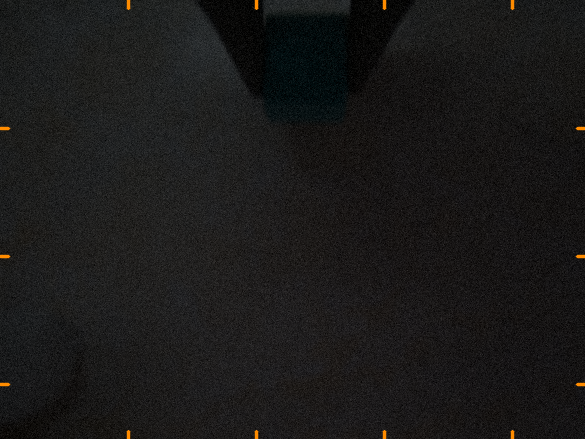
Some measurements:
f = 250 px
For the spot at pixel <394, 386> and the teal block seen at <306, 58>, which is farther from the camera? The spot at pixel <394, 386> sits farther back.
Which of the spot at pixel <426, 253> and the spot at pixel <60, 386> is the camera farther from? It would be the spot at pixel <60, 386>.
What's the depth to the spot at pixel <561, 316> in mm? I'd estimate 95 mm.
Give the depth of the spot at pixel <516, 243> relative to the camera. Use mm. About 98 mm.
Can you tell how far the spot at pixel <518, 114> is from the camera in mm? The spot at pixel <518, 114> sits about 97 mm away.
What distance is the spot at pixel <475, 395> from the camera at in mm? About 102 mm.
